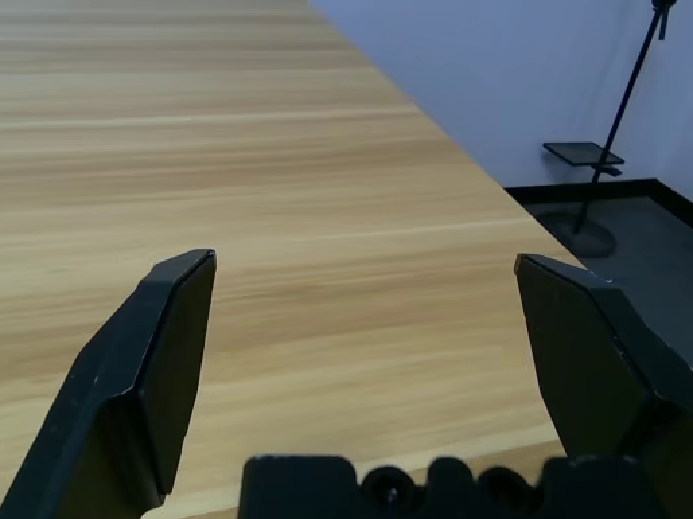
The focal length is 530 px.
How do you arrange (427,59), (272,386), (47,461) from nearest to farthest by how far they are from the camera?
(47,461)
(272,386)
(427,59)

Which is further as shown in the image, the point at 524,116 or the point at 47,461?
the point at 524,116

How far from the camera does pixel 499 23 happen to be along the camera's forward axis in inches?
43.91

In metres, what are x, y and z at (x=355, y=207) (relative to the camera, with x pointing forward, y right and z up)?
(0.367, 0.006, 0.036)

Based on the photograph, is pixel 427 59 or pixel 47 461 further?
pixel 427 59

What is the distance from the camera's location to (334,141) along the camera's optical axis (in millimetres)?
452

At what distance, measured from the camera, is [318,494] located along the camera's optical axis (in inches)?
2.29

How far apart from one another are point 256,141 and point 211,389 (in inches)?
10.33

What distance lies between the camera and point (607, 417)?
92mm

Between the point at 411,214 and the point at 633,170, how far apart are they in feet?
4.687

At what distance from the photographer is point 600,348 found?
94 mm

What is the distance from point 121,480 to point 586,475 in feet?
0.215

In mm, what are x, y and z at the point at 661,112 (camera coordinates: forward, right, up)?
(1445, 840, 395)

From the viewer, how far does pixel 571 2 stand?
3.776 ft

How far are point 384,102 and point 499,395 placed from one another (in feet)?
1.137

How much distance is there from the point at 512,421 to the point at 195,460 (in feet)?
0.455

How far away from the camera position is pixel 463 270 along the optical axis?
32.2cm

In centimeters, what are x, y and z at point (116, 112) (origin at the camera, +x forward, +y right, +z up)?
(47.7, -21.2, 13.6)

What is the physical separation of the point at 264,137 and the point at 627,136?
1.329 meters

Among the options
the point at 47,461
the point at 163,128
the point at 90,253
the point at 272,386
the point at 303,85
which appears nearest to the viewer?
the point at 47,461

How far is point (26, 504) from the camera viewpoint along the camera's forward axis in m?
0.063

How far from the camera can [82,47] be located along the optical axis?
1.894 ft

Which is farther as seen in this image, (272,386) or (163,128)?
(163,128)
